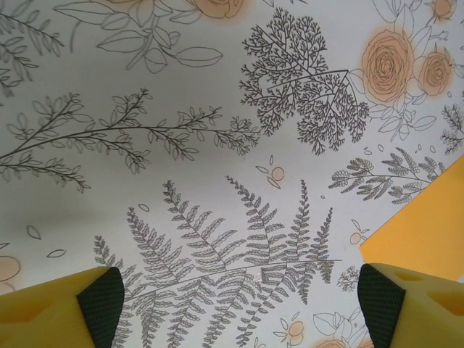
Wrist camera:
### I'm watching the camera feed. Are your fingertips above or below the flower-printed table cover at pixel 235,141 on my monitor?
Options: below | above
below

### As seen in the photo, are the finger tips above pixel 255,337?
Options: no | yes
yes

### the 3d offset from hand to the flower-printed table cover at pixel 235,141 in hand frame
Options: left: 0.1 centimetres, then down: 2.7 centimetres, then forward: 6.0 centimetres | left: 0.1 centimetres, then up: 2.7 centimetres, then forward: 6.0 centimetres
left: 0.1 centimetres, then up: 2.7 centimetres, then forward: 6.0 centimetres

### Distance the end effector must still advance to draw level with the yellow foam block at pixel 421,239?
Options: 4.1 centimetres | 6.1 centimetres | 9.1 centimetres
9.1 centimetres

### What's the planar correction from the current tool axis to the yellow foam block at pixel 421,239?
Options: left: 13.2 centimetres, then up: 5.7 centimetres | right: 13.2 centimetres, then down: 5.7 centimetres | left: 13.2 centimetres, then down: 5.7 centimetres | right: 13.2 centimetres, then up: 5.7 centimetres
right: 13.2 centimetres, then down: 5.7 centimetres

